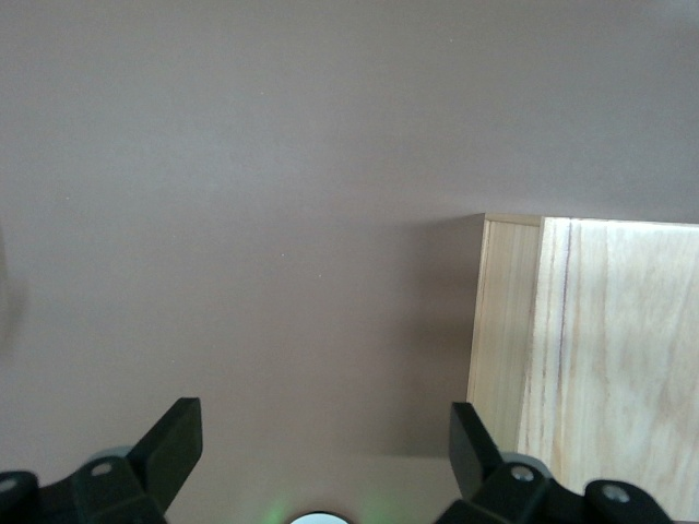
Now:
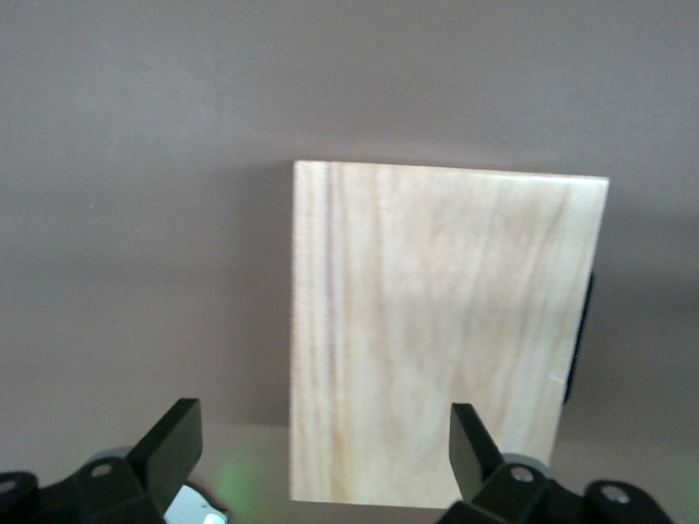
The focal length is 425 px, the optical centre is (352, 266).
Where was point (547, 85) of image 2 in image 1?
[674, 156]
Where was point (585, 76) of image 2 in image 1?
out of view
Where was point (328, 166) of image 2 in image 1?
[569, 221]
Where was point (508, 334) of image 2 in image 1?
out of view
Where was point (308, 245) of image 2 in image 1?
[549, 283]
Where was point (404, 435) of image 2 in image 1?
[615, 446]
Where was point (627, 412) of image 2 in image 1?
out of view
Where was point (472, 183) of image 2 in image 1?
[680, 234]
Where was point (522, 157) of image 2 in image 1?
[653, 214]
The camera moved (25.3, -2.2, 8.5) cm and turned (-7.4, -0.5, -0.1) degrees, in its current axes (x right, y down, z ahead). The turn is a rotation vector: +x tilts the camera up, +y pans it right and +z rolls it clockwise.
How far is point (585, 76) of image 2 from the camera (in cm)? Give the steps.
Same point in image 1: out of view, so can't triangulate
Depth: about 52.0 cm
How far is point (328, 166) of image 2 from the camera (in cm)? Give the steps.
Same point in image 1: (569, 221)
Lens distortion: small
Without the rotation = (569, 221) rotated by (7.4, 0.5, 0.1) degrees = (579, 164)
Disparity in x = 579 - 328 = 251 px
Pixels from centre = 579 - 352 = 227 px
Depth = (focal length * move right - pixels from centre * move ahead) / disparity = (425 * 25.3 - 227 * 8.5) / 251 = (10752.5 - 1929.5) / 251 = 8823 / 251 = 35.2 cm
